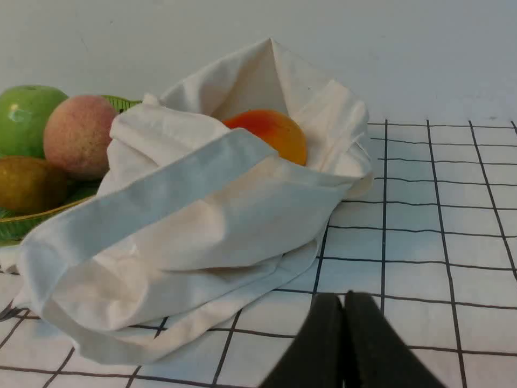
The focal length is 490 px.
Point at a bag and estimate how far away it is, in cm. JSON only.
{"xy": [187, 226], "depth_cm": 29.9}
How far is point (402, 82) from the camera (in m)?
0.540
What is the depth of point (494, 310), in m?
0.326
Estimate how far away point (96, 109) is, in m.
0.436
